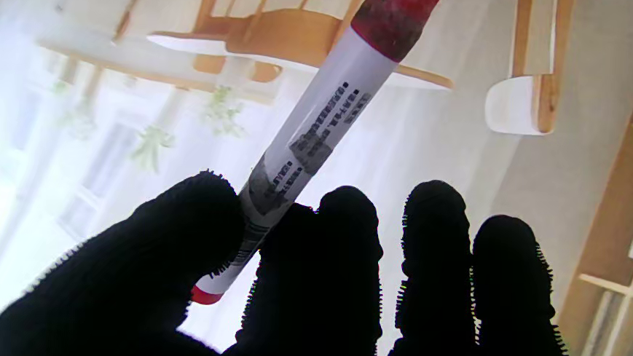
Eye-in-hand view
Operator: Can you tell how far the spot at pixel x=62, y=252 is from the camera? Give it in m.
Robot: 0.505 m
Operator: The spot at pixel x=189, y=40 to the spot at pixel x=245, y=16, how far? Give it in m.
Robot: 0.090 m
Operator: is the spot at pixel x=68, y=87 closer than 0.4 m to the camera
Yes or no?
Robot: no
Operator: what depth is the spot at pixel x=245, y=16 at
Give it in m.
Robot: 0.468 m
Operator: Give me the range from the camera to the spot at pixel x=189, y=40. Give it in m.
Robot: 0.514 m
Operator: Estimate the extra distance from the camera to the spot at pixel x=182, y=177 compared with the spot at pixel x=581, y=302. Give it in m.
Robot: 0.184 m
